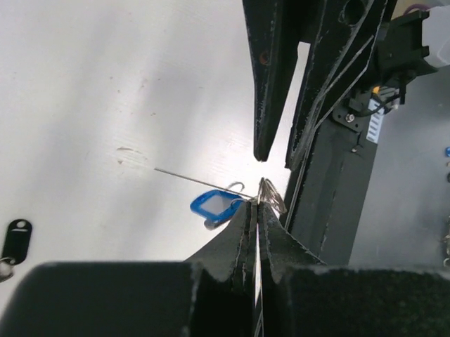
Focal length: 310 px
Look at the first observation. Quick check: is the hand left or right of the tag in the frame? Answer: right
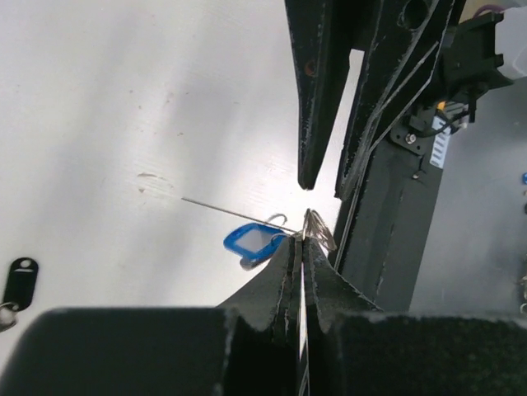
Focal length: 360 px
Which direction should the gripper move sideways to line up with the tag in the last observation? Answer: left
